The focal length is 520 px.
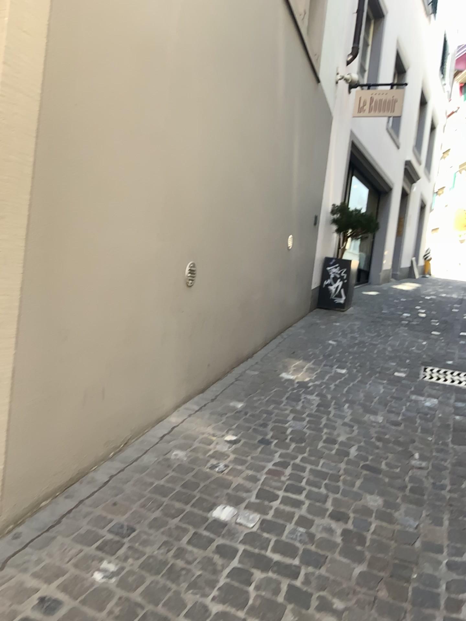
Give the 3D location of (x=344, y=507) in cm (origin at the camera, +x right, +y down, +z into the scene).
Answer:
(49, 88, 230)

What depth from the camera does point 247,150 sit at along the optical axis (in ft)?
13.0

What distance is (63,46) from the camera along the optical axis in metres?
1.87

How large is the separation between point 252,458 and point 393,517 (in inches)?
29.0

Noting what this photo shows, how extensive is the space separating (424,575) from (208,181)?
2404 mm

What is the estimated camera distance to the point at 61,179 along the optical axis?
1961 millimetres

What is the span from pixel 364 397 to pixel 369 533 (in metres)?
1.70

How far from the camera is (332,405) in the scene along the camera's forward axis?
356 centimetres

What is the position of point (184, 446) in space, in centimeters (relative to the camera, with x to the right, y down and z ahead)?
(-26, 72, 273)

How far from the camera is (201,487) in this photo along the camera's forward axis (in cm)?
235

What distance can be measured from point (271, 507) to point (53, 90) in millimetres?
1871

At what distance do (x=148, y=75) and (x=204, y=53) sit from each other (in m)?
0.68

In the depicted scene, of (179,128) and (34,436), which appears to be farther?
(179,128)

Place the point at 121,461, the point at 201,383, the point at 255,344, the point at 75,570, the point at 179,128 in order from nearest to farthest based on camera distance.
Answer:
the point at 75,570, the point at 121,461, the point at 179,128, the point at 201,383, the point at 255,344

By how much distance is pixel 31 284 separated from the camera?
1877mm

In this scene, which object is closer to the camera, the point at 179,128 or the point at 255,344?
the point at 179,128

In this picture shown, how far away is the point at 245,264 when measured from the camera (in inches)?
167

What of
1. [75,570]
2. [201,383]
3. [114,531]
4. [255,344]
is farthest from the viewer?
[255,344]

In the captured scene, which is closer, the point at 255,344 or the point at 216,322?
the point at 216,322

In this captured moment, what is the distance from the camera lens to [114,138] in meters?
2.24

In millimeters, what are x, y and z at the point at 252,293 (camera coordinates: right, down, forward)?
(161, -133, 4547)

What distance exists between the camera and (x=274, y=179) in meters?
4.82

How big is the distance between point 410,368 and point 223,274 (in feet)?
6.49
